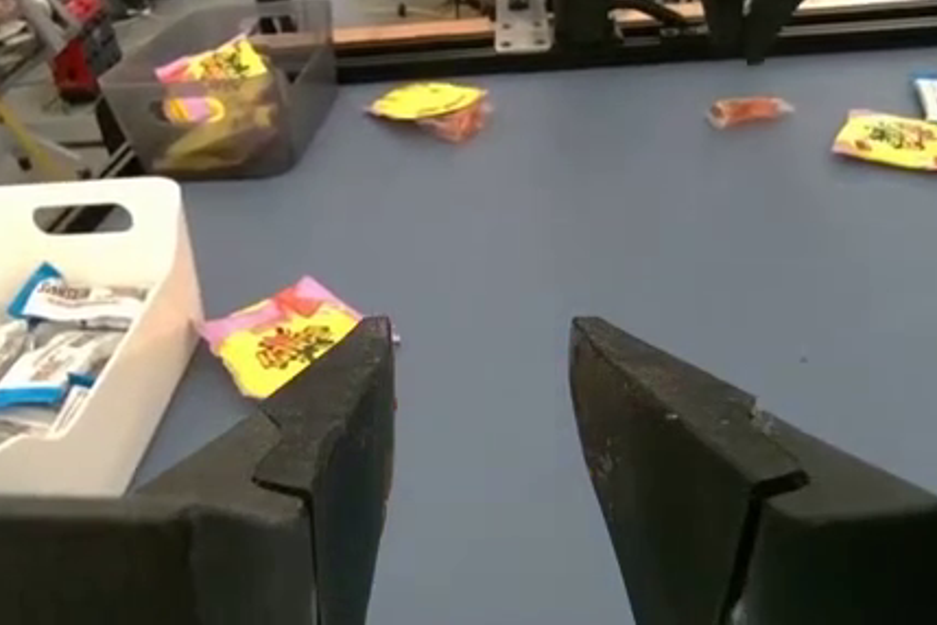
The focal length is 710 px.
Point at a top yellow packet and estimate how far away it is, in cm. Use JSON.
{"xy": [427, 99], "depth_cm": 58.4}
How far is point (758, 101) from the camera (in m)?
0.534
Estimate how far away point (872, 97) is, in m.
0.531
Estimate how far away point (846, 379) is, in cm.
31.1
